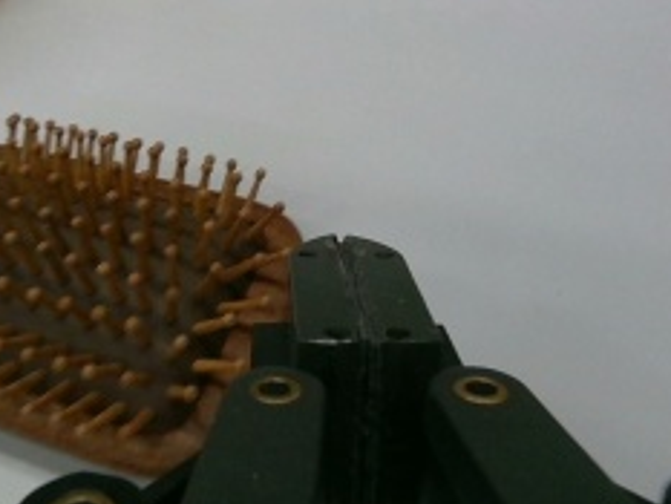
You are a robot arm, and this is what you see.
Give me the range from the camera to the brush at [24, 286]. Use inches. About 6.0 in.
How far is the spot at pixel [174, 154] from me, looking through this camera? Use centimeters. About 21.4 cm.
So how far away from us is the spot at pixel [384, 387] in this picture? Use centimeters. About 7.6 cm.
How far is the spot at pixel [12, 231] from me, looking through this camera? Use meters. About 0.159 m.
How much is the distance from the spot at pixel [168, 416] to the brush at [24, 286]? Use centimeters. About 5.5 cm.
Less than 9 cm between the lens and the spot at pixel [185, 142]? No.
